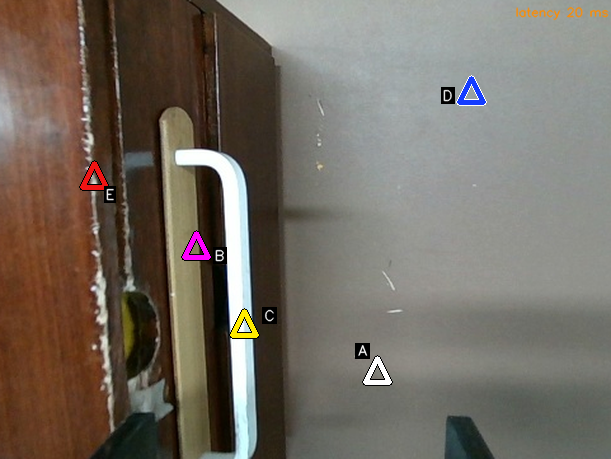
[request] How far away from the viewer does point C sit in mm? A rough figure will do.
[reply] Approx. 237mm
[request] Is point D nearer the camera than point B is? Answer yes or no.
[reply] No
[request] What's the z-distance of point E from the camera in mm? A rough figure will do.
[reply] Approx. 191mm
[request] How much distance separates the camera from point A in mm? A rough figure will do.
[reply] Approx. 381mm
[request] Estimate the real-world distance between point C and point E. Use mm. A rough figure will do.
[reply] Approx. 95mm
